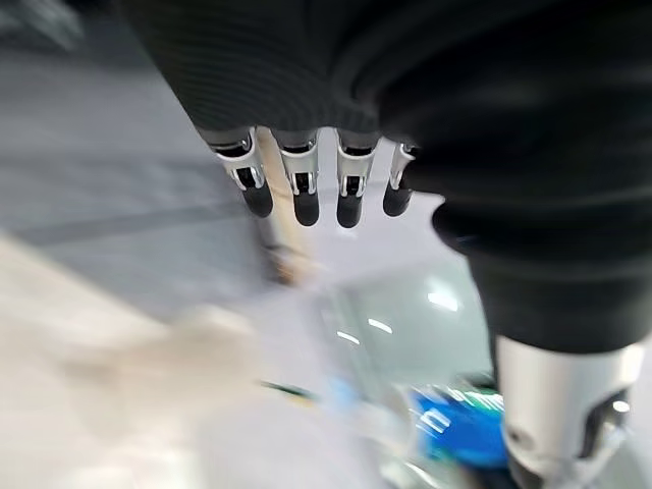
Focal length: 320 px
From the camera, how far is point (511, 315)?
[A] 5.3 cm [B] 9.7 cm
[B] 9.7 cm
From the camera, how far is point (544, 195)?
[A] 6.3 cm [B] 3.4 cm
[A] 6.3 cm
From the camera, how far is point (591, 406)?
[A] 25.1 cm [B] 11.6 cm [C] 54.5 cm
[B] 11.6 cm
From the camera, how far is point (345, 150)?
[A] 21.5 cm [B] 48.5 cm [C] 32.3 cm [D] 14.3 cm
[D] 14.3 cm
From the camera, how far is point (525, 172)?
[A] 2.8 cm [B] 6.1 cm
[B] 6.1 cm
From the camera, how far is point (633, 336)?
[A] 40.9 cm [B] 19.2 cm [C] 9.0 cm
[C] 9.0 cm
